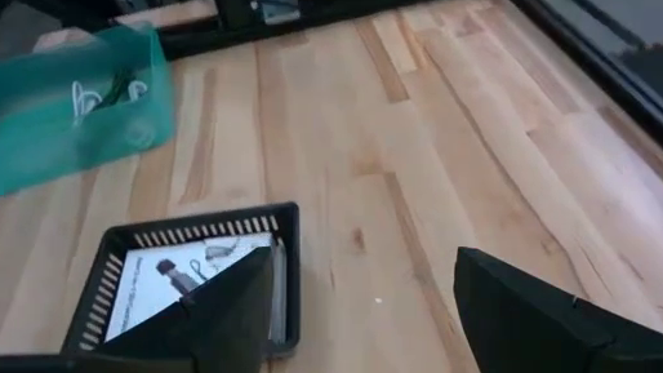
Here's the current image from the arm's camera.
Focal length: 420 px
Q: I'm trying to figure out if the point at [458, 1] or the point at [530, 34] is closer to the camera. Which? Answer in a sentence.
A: The point at [530, 34] is closer.
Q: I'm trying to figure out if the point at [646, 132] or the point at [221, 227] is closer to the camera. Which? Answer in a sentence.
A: The point at [221, 227] is closer.
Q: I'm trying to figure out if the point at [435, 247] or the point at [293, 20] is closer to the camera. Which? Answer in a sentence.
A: The point at [435, 247] is closer.
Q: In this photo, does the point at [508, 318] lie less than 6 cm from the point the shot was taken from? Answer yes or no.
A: no
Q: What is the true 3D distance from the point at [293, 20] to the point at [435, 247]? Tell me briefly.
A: 39.6 cm or so.
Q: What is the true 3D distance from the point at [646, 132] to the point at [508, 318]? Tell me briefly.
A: Best guess: 39.4 cm.
